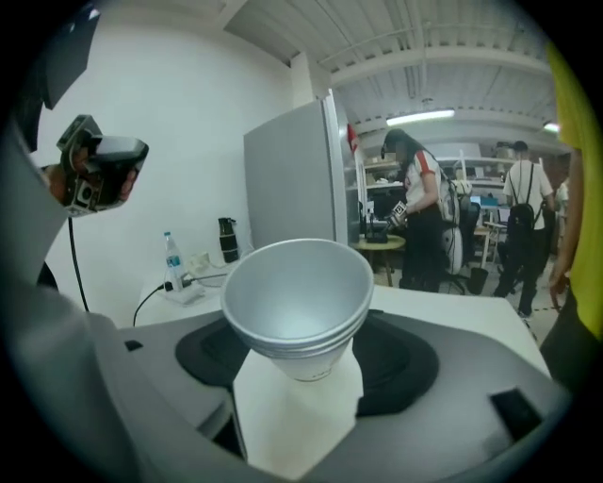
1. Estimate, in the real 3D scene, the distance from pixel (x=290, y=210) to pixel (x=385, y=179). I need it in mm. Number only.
2848
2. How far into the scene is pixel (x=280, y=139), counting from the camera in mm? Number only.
608
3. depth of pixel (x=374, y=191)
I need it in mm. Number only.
2892
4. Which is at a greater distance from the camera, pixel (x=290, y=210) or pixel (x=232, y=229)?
pixel (x=232, y=229)
